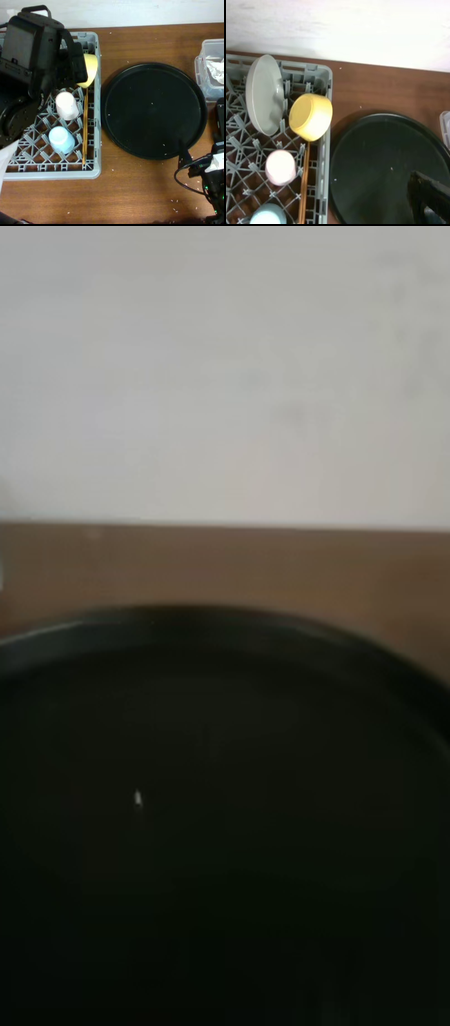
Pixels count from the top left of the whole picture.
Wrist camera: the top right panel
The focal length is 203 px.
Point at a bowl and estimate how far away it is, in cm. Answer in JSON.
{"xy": [310, 116], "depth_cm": 44.8}
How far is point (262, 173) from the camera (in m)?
0.499
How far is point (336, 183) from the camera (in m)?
0.511
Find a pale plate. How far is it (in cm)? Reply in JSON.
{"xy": [265, 93], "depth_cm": 48.0}
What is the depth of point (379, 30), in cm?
55.5
